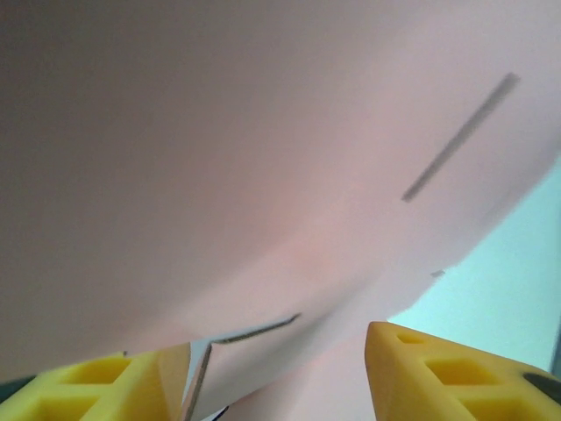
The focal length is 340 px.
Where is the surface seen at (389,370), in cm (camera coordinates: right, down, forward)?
(2.5, 3.6, 7.7)

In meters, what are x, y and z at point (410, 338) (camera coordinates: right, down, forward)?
(0.031, 0.030, 0.080)

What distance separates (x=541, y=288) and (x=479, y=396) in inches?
16.85

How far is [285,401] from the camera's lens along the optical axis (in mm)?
251

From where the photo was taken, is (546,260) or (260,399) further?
(546,260)

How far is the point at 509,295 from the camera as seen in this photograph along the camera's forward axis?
1.209 feet

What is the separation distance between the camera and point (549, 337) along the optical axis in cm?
35.7

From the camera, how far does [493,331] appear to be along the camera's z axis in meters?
0.339

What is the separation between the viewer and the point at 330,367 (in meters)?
0.272

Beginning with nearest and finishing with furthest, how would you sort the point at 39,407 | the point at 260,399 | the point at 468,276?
the point at 39,407
the point at 260,399
the point at 468,276

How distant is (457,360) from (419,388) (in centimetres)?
1.5

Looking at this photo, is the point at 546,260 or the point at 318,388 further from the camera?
the point at 546,260

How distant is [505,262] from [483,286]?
5.4cm

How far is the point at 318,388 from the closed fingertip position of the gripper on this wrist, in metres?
0.200

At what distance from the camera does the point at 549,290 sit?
38.9 centimetres

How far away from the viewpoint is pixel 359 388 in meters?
0.272

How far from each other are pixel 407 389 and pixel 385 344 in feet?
0.042

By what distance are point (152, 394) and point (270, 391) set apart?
0.206m

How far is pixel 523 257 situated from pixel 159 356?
1.506 ft

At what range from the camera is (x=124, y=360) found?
0.070 meters

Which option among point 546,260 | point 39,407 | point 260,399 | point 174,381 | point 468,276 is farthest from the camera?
point 546,260

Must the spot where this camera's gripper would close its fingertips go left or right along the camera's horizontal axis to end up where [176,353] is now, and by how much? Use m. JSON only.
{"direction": "left", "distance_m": 0.026}

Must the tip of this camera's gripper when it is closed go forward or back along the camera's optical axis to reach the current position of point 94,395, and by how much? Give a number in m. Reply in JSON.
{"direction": "back", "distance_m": 0.035}

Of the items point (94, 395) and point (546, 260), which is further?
point (546, 260)

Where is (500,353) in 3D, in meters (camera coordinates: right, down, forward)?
(0.215, 0.137, 0.329)

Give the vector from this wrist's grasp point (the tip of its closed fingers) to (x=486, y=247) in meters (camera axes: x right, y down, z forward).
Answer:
(0.239, 0.008, 0.299)

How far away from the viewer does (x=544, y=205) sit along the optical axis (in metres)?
0.458
